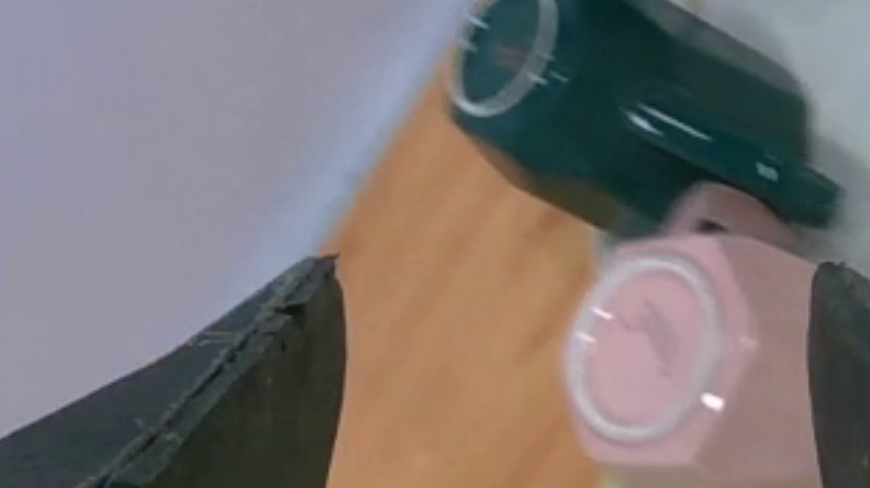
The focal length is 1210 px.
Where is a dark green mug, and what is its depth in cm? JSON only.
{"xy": [623, 96], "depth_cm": 37.0}
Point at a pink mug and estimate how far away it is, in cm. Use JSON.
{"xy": [678, 372], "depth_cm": 29.1}
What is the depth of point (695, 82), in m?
0.386
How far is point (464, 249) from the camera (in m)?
0.545
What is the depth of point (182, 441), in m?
0.089
